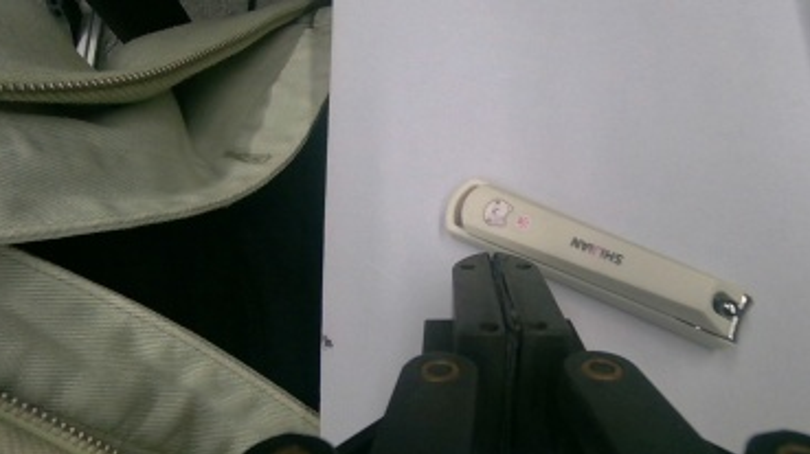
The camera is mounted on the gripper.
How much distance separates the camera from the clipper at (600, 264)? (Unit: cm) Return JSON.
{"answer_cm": 10.3}
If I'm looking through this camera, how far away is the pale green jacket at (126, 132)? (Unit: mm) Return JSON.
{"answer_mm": 180}
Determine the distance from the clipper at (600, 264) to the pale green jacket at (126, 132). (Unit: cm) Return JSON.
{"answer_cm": 18.1}
